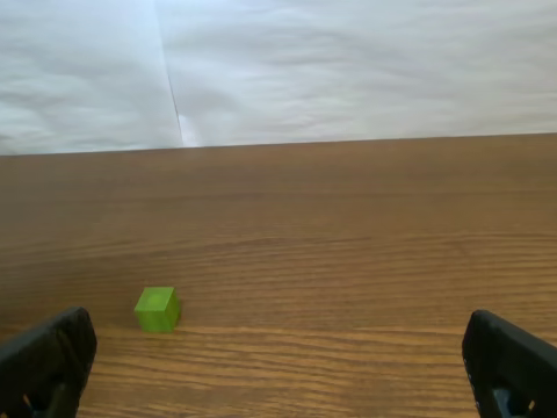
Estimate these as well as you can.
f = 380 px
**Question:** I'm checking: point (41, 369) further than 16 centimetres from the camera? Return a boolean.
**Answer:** false

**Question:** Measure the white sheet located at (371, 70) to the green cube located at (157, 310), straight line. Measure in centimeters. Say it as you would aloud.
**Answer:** forty-five centimetres

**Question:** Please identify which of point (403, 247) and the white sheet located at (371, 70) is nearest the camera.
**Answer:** point (403, 247)

